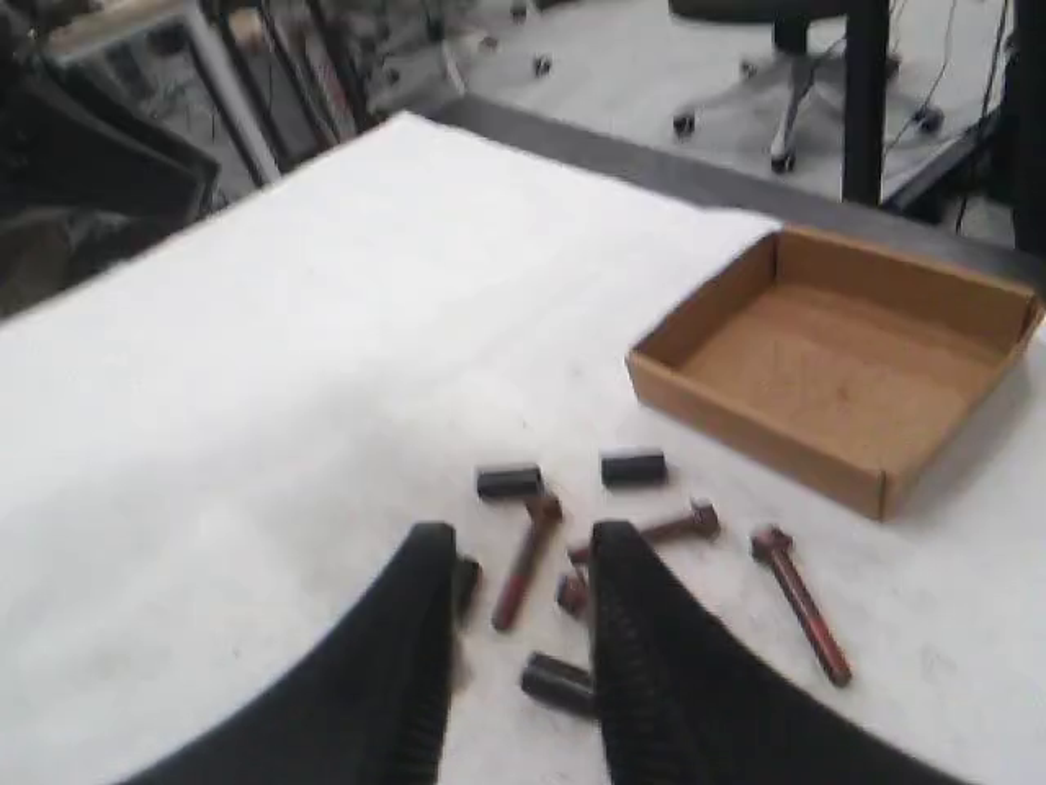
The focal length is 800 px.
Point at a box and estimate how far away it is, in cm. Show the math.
Pixel: (752, 429)
Opposite edges: (708, 281), (971, 414)
Apparent size = √((971 − 708)² + (414 − 281)²) = 295 px
Actual size ≈ 17.0 cm
Depth = focal length × actual size ÷ apparent size = 800 × 17.0 ÷ 295 = 46.1 cm
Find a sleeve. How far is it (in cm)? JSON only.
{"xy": [633, 468], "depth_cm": 43.3}
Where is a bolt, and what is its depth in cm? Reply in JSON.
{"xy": [523, 558], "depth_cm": 41.0}
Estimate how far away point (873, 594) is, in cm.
35.9
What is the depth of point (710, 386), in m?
0.475
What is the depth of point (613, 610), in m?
0.098
